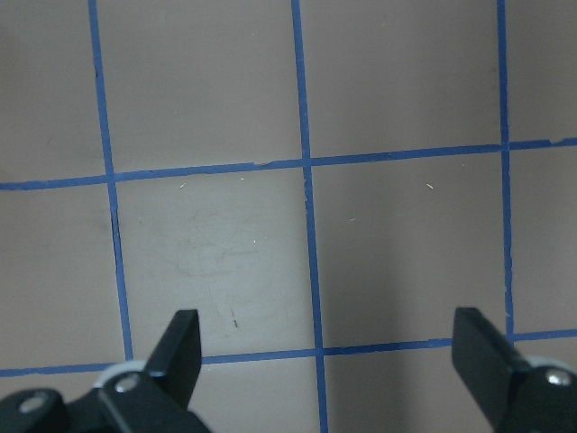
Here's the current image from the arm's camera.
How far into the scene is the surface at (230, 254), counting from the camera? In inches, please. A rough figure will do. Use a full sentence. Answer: The surface at (230, 254) appears at a camera distance of 21 inches.
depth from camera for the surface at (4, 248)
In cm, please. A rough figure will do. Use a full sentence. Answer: From the lens, the surface at (4, 248) is about 52 centimetres away.
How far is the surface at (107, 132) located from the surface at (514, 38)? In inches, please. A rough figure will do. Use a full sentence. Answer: The estimated distance from the surface at (514, 38) to the surface at (107, 132) is 20 inches.
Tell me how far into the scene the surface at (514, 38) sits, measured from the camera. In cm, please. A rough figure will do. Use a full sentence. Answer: Looking through the camera, the surface at (514, 38) is about 50 centimetres away.
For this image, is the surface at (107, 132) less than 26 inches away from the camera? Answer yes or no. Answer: Yes.
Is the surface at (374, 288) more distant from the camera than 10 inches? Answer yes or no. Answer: Yes.
